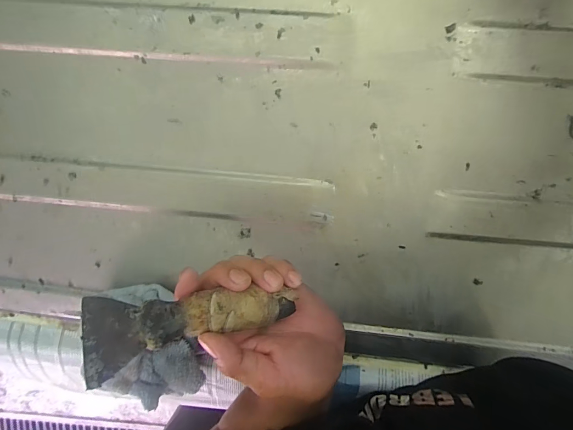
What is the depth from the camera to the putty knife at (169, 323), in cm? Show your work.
Opposite edges: (81, 326), (294, 312)
True size parallel to the image plane ≈ 14.9 cm
Size in the image = √((294 - 81)² + (326 - 312)²) = 213 px
Focal length ≈ 340 px
Depth = focal length · true size / size in the image = 340 · 14.9 / 213 = 23.8 cm
